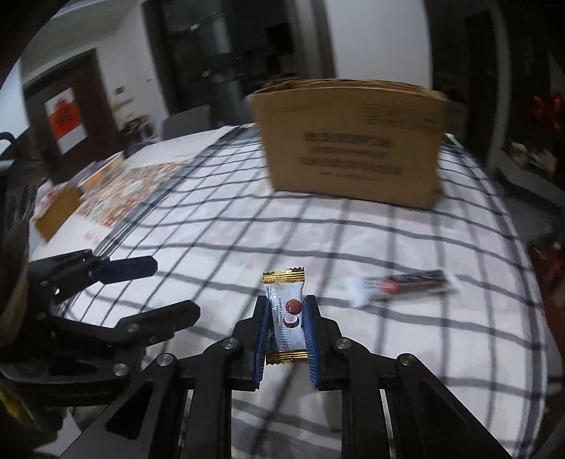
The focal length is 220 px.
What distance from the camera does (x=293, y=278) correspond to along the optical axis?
0.439ft

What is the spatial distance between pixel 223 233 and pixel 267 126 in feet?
0.491

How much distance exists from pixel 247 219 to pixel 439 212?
0.266 meters

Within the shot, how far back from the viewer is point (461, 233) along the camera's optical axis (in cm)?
20.9

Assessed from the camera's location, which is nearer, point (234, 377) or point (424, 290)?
point (234, 377)

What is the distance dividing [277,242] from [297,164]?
0.362ft

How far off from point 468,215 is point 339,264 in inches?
8.49

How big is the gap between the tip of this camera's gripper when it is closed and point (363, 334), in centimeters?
7.9

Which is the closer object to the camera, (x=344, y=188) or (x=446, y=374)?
(x=446, y=374)

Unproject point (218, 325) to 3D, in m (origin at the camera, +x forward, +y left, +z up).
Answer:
(0.185, 0.063, -0.076)

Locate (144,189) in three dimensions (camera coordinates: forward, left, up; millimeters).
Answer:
(469, 367, 140)

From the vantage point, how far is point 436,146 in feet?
0.591

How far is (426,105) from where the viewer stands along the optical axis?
153mm

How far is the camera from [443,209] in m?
0.244

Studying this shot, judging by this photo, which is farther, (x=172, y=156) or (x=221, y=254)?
(x=172, y=156)

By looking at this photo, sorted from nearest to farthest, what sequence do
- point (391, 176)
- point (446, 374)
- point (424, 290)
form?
1. point (446, 374)
2. point (424, 290)
3. point (391, 176)

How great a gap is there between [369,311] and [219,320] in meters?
0.136

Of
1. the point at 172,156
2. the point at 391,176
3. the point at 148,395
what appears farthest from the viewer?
the point at 172,156

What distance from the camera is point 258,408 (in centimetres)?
12.8

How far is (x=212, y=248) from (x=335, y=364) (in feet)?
0.731

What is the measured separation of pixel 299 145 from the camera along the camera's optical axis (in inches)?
9.96

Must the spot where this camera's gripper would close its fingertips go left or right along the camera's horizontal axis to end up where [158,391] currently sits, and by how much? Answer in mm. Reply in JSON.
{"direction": "left", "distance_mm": 43}

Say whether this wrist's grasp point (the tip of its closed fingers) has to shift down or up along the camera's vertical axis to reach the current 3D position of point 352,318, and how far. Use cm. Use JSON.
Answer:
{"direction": "down", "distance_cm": 2.7}

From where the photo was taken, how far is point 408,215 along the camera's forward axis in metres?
0.247

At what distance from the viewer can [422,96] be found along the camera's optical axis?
0.149 meters

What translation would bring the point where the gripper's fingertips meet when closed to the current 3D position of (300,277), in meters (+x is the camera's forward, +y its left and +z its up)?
(0.005, -0.008, 0.015)

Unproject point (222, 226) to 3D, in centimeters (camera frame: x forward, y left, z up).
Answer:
(29.0, 8.6, 2.3)
